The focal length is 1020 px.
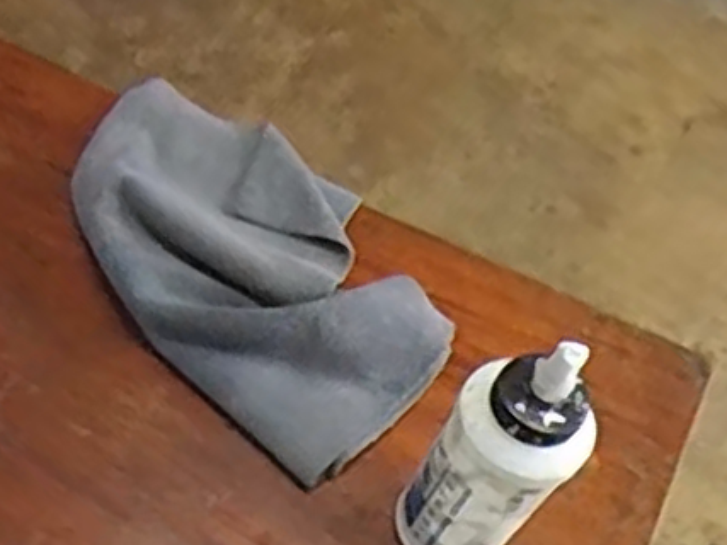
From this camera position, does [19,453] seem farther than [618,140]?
No

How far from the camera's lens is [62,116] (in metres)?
0.707

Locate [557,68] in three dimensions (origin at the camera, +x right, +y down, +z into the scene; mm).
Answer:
(265, -285, 1520)

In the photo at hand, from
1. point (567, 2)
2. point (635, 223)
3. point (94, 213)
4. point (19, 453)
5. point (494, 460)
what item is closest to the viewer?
point (494, 460)

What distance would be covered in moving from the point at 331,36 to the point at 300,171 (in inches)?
32.31

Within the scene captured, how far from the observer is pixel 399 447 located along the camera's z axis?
2.030 feet

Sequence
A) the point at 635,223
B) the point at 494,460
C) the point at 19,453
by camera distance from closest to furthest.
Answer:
the point at 494,460 → the point at 19,453 → the point at 635,223

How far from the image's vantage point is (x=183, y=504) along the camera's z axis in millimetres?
569

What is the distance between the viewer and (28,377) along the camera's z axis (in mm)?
589

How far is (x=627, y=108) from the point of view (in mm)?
1504

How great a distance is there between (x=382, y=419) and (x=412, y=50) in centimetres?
97.3

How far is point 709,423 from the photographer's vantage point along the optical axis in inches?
47.96

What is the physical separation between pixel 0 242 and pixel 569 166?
953 mm

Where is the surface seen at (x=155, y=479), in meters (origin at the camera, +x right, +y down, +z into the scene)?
(-0.120, 0.120, 0.575)

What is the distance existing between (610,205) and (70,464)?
99.5 cm

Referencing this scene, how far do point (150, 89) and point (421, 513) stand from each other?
1.233ft

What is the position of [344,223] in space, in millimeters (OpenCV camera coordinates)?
(-14, -32, 696)

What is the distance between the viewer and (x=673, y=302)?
1342 millimetres

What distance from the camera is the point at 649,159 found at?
1.460 m

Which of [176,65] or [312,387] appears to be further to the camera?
[176,65]

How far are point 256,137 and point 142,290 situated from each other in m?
0.175

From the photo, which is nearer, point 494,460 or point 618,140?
point 494,460

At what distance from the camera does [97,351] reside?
24.01 inches
